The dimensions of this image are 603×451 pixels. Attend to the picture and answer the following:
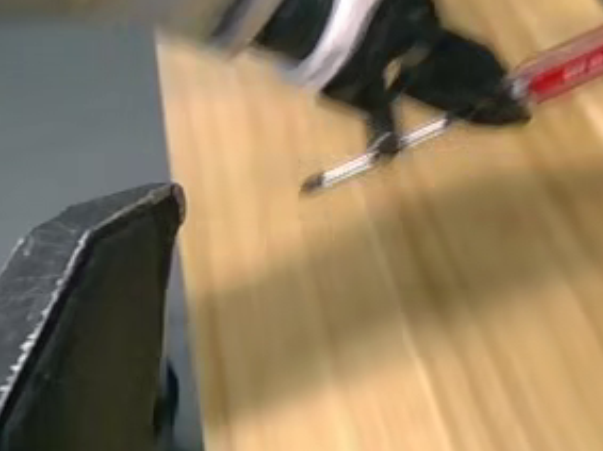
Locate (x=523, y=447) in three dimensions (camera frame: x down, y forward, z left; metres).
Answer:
(0.090, 0.346, -0.090)

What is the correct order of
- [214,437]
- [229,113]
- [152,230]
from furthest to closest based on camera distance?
[229,113], [214,437], [152,230]

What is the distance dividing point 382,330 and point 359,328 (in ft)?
0.036

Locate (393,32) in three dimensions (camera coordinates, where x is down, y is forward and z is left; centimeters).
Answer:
(-8.5, 36.2, -4.0)

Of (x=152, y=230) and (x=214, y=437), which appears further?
(x=214, y=437)

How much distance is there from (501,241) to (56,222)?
0.348 metres

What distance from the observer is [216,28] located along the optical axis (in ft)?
1.129

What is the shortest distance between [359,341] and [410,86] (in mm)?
120

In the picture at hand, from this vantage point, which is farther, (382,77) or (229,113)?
(229,113)

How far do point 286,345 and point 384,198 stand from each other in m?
0.096

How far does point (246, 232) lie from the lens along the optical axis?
0.448 metres

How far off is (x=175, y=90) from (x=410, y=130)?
162 mm

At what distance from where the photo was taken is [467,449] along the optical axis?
0.351 metres

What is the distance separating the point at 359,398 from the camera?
374mm

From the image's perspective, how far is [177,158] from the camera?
49.7cm

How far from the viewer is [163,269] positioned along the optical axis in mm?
102

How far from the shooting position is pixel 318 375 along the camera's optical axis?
0.386 meters

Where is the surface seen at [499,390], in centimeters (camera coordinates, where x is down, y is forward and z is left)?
(7.0, 36.5, -8.5)

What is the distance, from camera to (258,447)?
1.209ft

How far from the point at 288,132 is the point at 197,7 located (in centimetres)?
16.5

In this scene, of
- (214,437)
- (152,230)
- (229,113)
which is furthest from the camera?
(229,113)

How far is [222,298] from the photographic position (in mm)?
423
